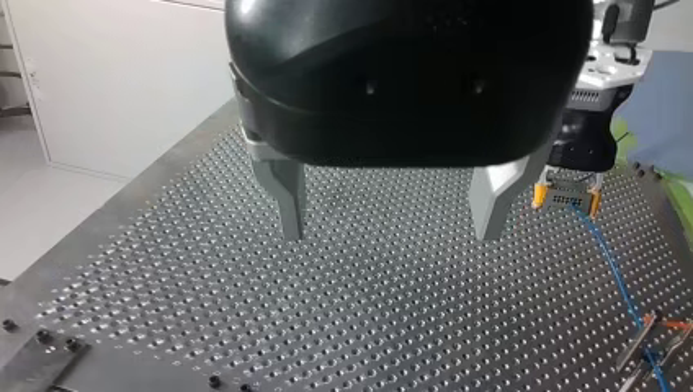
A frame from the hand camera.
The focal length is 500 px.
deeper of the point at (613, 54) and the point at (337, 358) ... point at (337, 358)
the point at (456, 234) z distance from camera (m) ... 0.689
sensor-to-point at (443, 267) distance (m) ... 0.628
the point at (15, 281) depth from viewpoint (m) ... 0.528
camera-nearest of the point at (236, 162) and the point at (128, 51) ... point at (236, 162)
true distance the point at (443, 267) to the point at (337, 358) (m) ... 0.202
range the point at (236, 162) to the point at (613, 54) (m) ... 0.540
